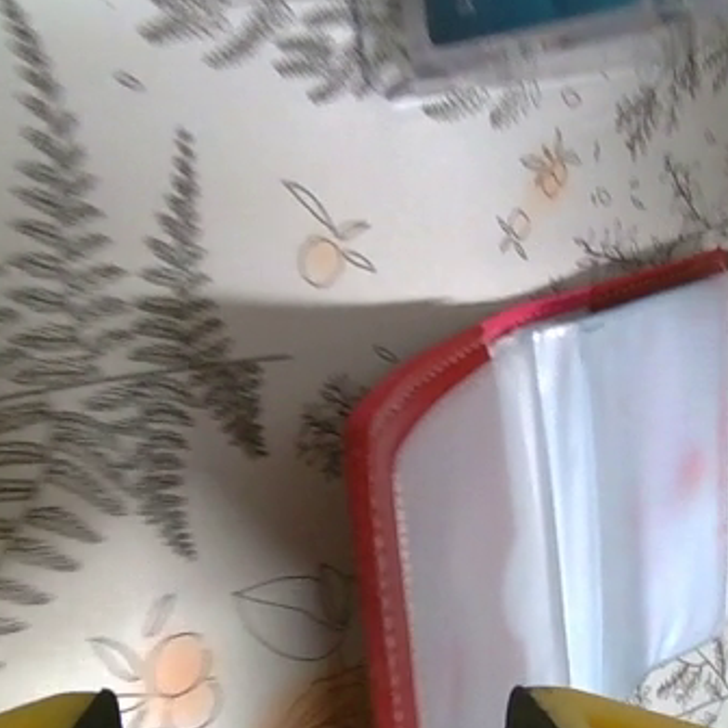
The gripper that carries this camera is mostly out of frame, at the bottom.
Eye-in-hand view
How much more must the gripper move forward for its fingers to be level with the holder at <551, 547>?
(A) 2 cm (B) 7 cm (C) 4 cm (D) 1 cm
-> B
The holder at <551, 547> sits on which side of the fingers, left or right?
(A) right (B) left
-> A
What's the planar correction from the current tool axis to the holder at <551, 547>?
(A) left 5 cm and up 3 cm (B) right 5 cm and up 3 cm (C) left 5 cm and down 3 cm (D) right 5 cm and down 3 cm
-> D
